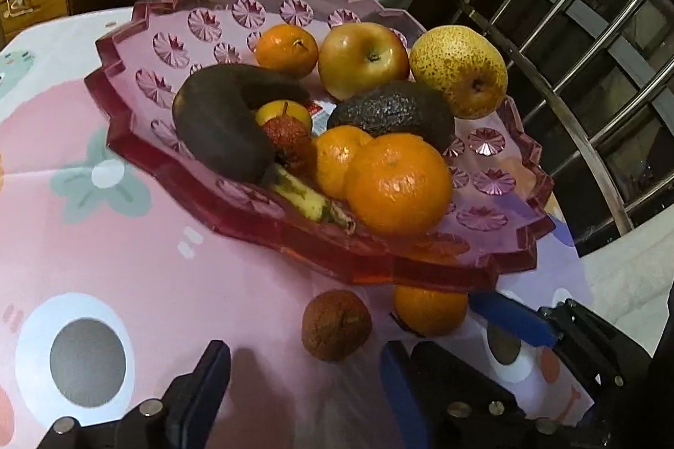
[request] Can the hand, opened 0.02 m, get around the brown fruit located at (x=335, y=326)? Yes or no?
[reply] no
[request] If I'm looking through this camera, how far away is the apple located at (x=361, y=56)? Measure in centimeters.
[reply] About 16.9 cm.
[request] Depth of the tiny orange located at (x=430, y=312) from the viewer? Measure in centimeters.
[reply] 13.7 cm or so.
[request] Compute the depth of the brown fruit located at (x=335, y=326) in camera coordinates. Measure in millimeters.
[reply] That's 125 mm.
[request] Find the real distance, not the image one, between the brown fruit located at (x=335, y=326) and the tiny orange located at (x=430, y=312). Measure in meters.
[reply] That's roughly 0.047 m.
